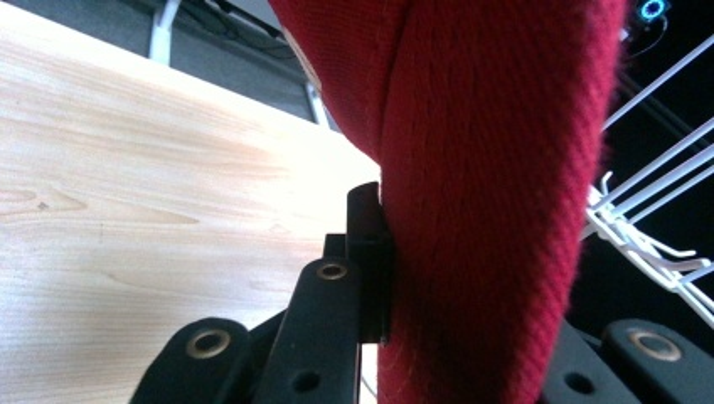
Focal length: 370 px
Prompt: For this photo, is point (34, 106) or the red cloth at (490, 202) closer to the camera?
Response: red cloth at (490, 202)

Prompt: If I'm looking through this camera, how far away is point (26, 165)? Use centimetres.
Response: 22.6

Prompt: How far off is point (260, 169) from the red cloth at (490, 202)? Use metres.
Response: 0.336

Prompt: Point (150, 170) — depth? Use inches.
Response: 11.1

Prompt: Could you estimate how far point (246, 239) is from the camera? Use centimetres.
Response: 30.0

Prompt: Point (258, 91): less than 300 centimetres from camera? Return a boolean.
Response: true

